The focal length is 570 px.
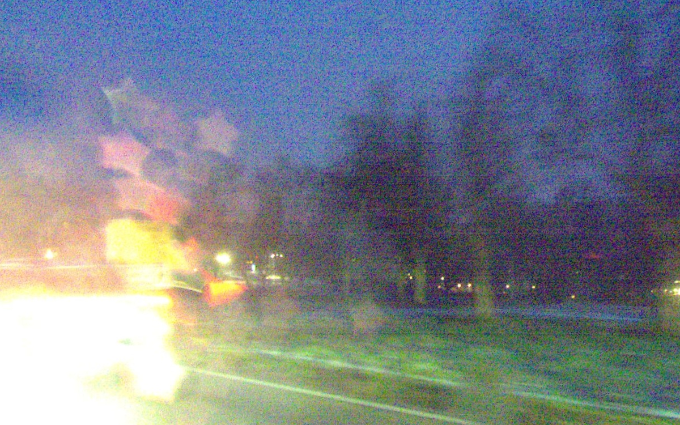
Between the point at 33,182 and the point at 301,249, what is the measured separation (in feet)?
91.7

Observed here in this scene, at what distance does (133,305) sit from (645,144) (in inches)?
409

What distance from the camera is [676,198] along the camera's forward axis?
11.8 metres

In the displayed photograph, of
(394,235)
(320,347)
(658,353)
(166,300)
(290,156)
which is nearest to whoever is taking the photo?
(166,300)

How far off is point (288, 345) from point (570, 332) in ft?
21.6

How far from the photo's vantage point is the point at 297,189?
135ft

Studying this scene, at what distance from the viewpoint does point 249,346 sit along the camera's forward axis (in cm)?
1083

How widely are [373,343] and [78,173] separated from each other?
27.4 ft

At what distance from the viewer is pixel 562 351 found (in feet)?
32.3

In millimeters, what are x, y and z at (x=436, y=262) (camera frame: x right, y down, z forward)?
(6242, 3118, 36016)

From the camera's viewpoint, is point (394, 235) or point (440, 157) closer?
point (440, 157)

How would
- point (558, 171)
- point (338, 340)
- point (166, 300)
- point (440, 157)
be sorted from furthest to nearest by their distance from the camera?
1. point (440, 157)
2. point (558, 171)
3. point (338, 340)
4. point (166, 300)

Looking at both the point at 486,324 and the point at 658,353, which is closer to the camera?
the point at 658,353

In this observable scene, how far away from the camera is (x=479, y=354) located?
985 centimetres

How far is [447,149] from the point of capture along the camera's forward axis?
49.7 feet

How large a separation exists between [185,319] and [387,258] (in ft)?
81.7

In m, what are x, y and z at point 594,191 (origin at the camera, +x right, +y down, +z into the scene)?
(5.65, -0.46, 12.20)

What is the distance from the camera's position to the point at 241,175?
4035 centimetres

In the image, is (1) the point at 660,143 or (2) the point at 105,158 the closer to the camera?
(1) the point at 660,143

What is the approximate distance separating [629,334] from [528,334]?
2.23 metres

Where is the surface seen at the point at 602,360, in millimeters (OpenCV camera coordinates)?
(4207, 2291, 8596)

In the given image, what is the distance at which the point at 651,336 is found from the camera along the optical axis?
11.4 metres

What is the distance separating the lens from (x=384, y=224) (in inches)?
970
